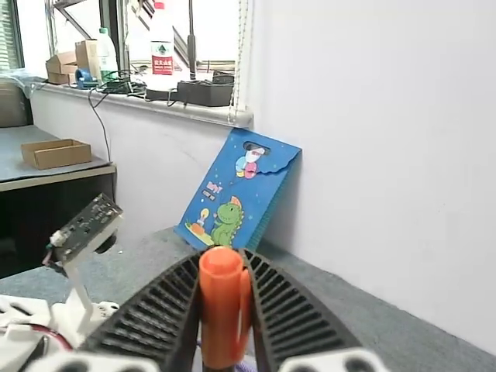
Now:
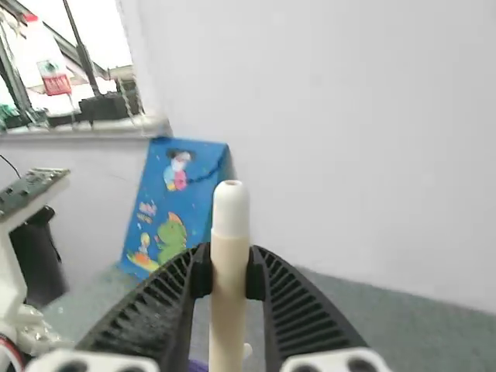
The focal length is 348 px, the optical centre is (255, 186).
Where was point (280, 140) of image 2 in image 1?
[352, 156]
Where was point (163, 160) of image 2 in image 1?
[239, 149]
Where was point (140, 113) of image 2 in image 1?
[230, 104]
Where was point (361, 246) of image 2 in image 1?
[404, 273]
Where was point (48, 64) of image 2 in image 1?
[160, 46]
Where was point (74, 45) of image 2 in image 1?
[185, 35]
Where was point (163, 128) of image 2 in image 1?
[247, 122]
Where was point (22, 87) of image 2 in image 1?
[127, 61]
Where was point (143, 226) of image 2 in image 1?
[206, 202]
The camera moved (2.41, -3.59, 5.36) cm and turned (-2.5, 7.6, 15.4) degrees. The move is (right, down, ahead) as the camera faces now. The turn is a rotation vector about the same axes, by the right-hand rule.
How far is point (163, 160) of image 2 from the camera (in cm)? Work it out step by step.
Same point in image 1: (239, 149)
Lens distortion: small
Without the rotation = (239, 149) rotated by (2.5, -7.6, -15.4) degrees = (181, 145)
Shift in x = 181 - 163 = 18 px
Pixels from centre = 181 - 255 = -74 px
Depth = (focal length * move right - pixels from centre * move ahead) / shift = (348 * 2.41 - (-74) * 5.36) / 18 = (838.68 - (-396.64)) / 18 = 1235.32 / 18 = 68.6 cm
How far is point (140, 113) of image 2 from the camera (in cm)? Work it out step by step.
Same point in image 1: (230, 104)
Lens distortion: small
Without the rotation = (230, 104) rotated by (2.5, -7.6, -15.4) degrees = (159, 102)
Shift in x = 159 - 140 = 19 px
Pixels from centre = 159 - 255 = -96 px
Depth = (focal length * move right - pixels from centre * move ahead) / shift = (348 * 2.41 - (-96) * 5.36) / 19 = (838.68 - (-514.56)) / 19 = 1353.24 / 19 = 71.2 cm
